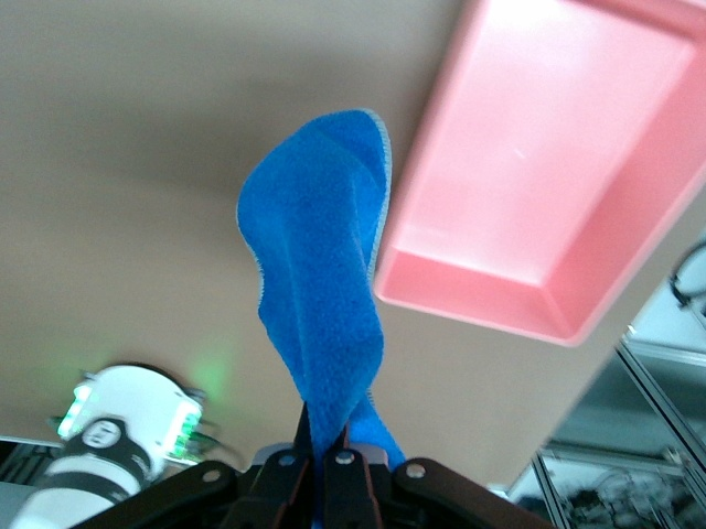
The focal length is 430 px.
What's the distance from my viewpoint to the pink bin at x=530, y=187?
48.2 cm

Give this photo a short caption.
Gripper holding a blue cloth near a pink bin

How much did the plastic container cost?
Can't tell from the photo.

I'd like the distance from the camera to the surface at x=33, y=209.
50.9 cm

which is deeper the surface at x=50, y=201 or the cloth at x=321, y=254
the surface at x=50, y=201

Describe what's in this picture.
A dark gripper holds up a blue cloth beside an empty pink rectangular bin on a pale surface, with a white device showing green lights at the lower left and metal framing at the lower right.

